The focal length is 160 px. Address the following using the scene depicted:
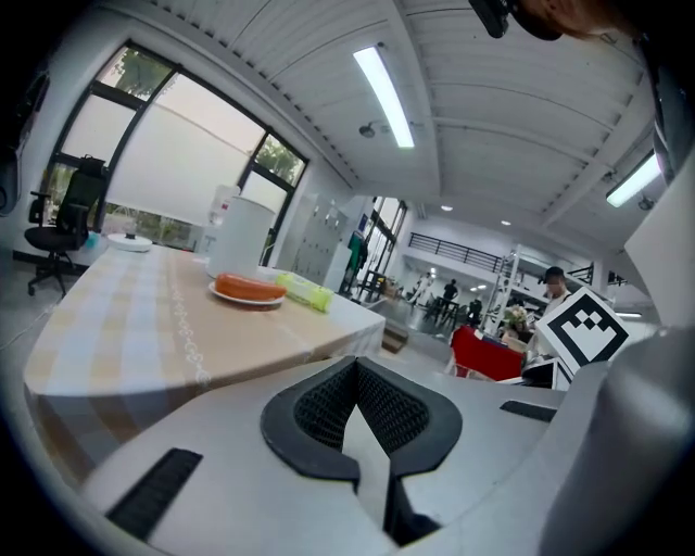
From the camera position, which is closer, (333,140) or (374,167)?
(333,140)

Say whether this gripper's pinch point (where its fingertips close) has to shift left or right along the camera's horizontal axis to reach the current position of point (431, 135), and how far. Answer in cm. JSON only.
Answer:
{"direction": "right", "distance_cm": 90.9}

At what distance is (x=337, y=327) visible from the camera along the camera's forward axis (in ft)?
1.25

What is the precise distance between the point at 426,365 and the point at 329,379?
2.48 meters

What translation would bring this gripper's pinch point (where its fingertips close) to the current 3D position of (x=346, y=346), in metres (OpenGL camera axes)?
(-0.020, -0.108, -0.259)

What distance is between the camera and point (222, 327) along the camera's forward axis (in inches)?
7.74

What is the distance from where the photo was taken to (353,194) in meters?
3.69

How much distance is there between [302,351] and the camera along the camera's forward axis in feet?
0.77

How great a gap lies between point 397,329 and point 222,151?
3.84 metres

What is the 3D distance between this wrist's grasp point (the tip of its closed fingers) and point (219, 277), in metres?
0.31

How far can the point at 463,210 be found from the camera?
252.0 cm

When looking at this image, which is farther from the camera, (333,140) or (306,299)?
(333,140)

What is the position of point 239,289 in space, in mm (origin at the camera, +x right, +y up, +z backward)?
(-221, -22, -286)

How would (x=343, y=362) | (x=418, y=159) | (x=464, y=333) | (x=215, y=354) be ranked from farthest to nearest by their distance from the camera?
(x=418, y=159) > (x=464, y=333) > (x=215, y=354) > (x=343, y=362)

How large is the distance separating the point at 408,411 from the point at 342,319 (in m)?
0.39

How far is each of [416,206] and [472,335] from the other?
14.412ft

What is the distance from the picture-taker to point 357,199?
3.88 meters

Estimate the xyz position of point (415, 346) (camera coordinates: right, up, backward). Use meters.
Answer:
(1.090, -1.192, -2.624)

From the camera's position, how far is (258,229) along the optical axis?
39.9 cm

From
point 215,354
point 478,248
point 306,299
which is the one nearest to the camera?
point 215,354

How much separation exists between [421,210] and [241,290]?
5.12m

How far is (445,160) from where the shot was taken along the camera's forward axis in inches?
75.28

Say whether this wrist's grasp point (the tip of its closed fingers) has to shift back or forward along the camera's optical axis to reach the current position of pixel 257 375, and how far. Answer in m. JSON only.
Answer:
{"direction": "forward", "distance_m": 0.054}

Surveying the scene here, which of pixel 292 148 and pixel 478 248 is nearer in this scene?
pixel 292 148

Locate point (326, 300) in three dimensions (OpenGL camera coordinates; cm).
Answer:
(-7.0, -6.0, -44.1)

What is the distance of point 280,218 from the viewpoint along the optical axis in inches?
106.50

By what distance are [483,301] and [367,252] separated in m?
3.45
